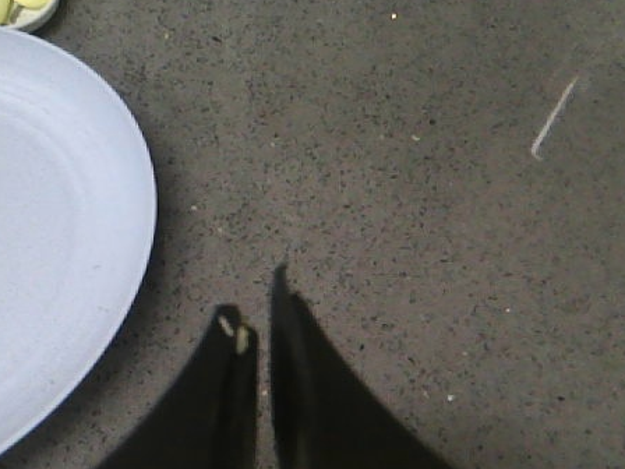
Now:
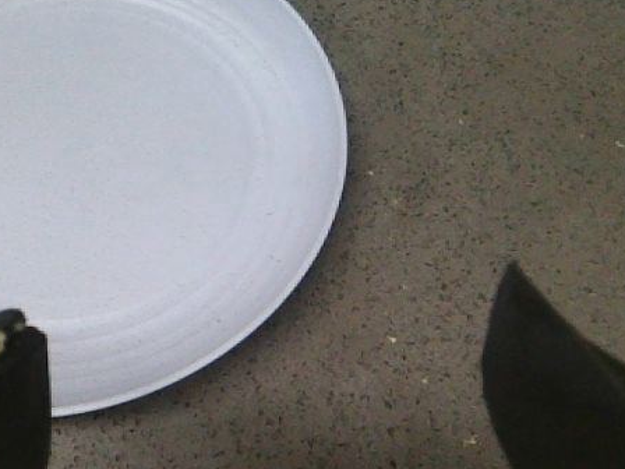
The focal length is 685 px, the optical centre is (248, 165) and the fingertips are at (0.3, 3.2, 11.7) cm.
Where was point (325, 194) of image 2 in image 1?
[140, 238]
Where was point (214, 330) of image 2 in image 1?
[47, 391]
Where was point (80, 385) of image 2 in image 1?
out of view
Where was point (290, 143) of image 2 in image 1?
[109, 195]
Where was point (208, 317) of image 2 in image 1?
[42, 380]
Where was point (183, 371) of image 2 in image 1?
[10, 440]
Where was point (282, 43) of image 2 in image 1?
[88, 104]
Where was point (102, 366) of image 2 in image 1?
out of view
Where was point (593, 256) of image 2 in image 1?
[404, 242]
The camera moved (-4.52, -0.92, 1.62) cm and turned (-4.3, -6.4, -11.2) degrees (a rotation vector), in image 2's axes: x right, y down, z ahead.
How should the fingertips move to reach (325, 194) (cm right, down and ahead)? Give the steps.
Match in image 1: (140, 238)
Lens distortion: small
Corrected for the turn = (140, 238) rotated by (4.3, 6.4, 11.2) degrees = (210, 171)
Parallax in x = 210 - 325 = -115 px
Pixels from centre = 210 - 248 = -38 px
Depth = (focal length × move right - pixels from centre × move ahead) / parallax = (685 × (-4.52) - (-38) × 1.62) / (-115) = (-3096.2 - (-61.56)) / (-115) = -3034.64 / (-115) = 26.4 cm
Right of the camera = (x - centre x) × depth / focal length = (325 - 248) × 26.4 / 685 = 3.0 cm
Down from the camera = (y - centre y) × depth / focal length = (194 - 165) × 26.4 / 685 = 1.1 cm
From the fingertips = (right, down, depth) - fingertips = (3.0, 1.1, 26.4) - (0.3, 3.2, 11.7) = (2.7, -2.1, 14.7) cm
Would closing now pinch that exact spot? no
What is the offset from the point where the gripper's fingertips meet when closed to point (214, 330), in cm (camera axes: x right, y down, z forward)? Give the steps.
Match in image 1: (47, 391)
Lens distortion: small
Corrected for the turn = (47, 391) rotated by (4.3, 6.4, 11.2) degrees = (97, 296)
Parallax in x = 97 - 214 = -117 px
Pixels from centre = 97 - 248 = -151 px
Depth = (focal length × move right - pixels from centre × move ahead) / parallax = (685 × (-4.52) - (-151) × 1.62) / (-117) = (-3096.2 - (-244.62)) / (-117) = -2851.58 / (-117) = 24.4 cm
Right of the camera = (x - centre x) × depth / focal length = (214 - 248) × 24.4 / 685 = -1.2 cm
Down from the camera = (y - centre y) × depth / focal length = (330 - 165) × 24.4 / 685 = 5.9 cm
From the fingertips = (right, down, depth) - fingertips = (-1.2, 5.9, 24.4) - (0.3, 3.2, 11.7) = (-1.5, 2.7, 12.7) cm
Would closing now pinch that exact spot? no
